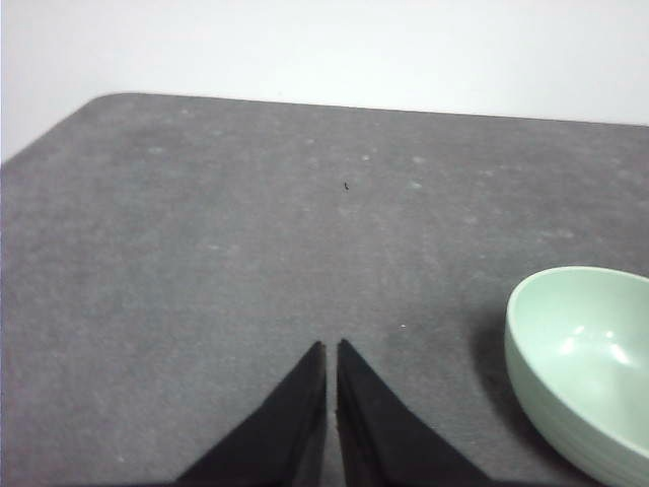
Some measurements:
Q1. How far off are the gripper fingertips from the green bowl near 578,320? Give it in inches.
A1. roughly 8.9in

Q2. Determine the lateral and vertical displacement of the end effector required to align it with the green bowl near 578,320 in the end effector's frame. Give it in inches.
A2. right 6.0in, down 2.9in

